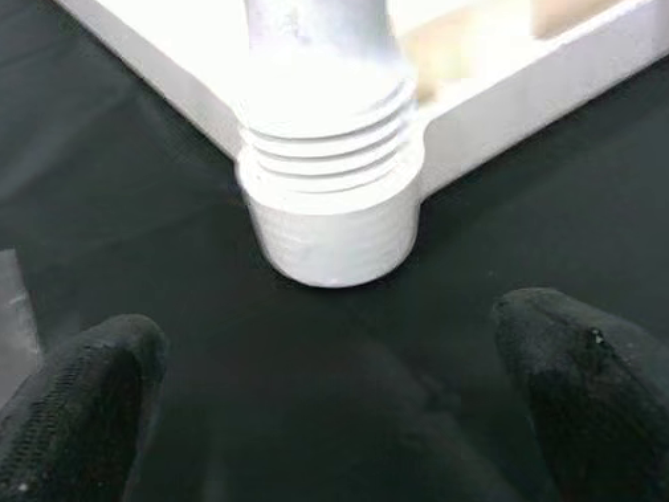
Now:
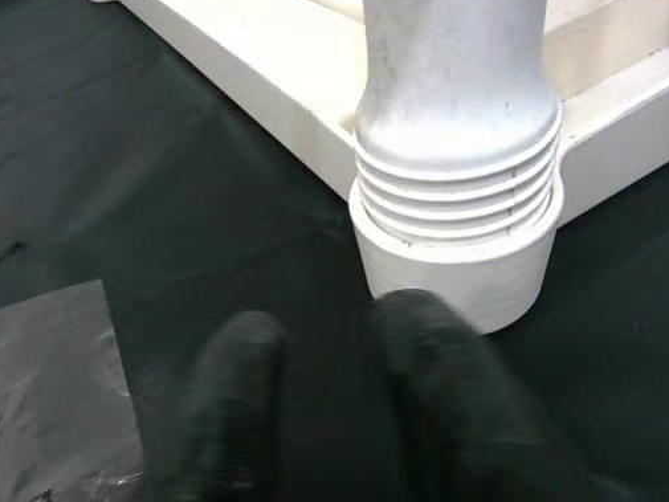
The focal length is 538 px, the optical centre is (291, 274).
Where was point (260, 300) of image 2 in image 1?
[166, 262]
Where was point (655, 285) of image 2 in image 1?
[508, 239]
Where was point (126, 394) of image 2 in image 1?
[36, 350]
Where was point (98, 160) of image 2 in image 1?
[11, 140]
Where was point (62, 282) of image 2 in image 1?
out of view
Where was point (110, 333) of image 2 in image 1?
[22, 297]
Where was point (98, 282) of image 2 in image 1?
[11, 251]
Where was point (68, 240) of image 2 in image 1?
out of view
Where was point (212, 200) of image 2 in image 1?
[124, 175]
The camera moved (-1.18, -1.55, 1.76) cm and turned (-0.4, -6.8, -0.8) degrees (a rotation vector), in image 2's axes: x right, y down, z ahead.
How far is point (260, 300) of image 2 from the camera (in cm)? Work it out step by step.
In image 1: (166, 262)
Lens distortion: small
With the camera's turn undone = (166, 262) rotated by (0.4, 6.8, 0.8) degrees = (232, 257)
Parallax in y = 257 - 300 = -43 px
Pixels from centre = 257 - 274 = -17 px
Depth = (focal length * move down - pixels from centre * move ahead) / parallax = (538 * (-1.55) - (-17) * 1.76) / (-43) = (-833.9 - (-29.92)) / (-43) = -803.98 / (-43) = 18.7 cm
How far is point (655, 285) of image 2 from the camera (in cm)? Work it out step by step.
In image 1: (508, 239)
Lens distortion: small
With the camera's turn undone = (508, 239) rotated by (0.4, 6.8, 0.8) degrees = (587, 237)
Parallax in x = 587 - 655 = -68 px
Pixels from centre = 587 - 291 = 296 px
Depth = (focal length * move right - pixels from centre * move ahead) / parallax = (538 * (-1.18) - 296 * 1.76) / (-68) = (-634.84 - 520.96) / (-68) = -1155.8 / (-68) = 17.0 cm
